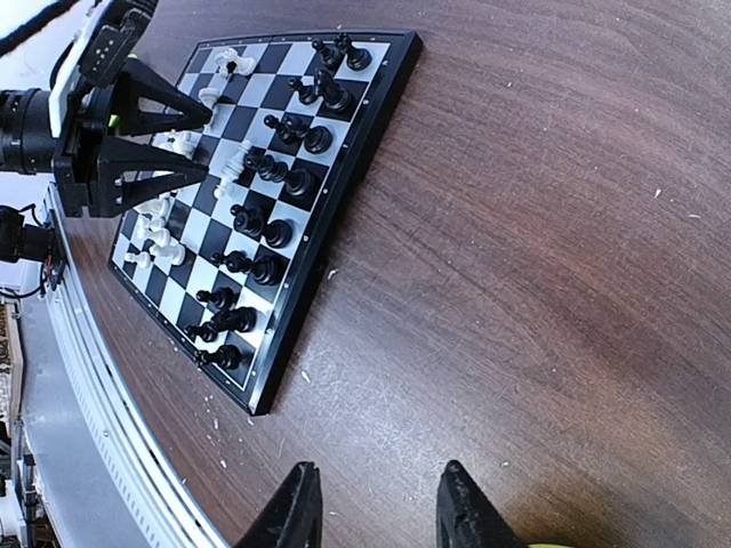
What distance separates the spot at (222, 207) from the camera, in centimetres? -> Depth: 28 centimetres.
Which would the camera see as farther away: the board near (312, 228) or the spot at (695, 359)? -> The board near (312, 228) lies farther out.
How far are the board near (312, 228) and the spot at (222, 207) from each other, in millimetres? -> roughly 93 millimetres
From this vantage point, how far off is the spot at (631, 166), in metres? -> Its depth is about 0.17 metres.
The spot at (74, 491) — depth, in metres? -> Roughly 0.42 metres.
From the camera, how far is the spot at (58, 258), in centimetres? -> It's about 49 centimetres away.
